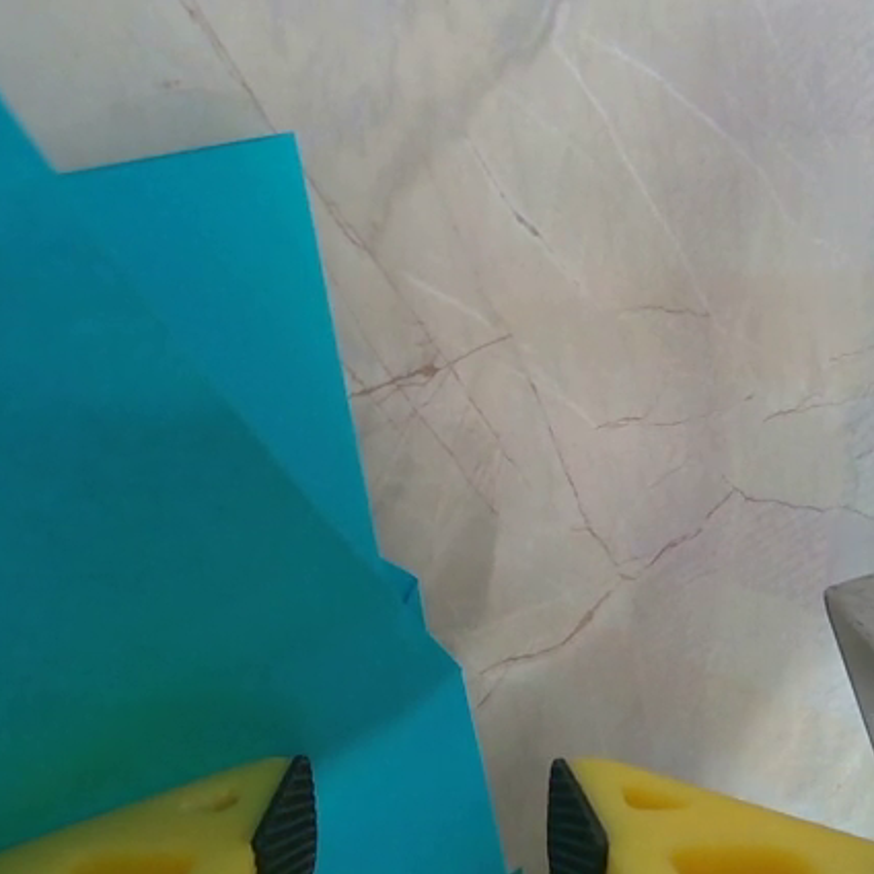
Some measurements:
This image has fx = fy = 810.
I need to point straight at the sheet located at [44, 513]. How much left/right, how much up/down? Answer in inches.
Answer: 1.3 left and 1.6 up
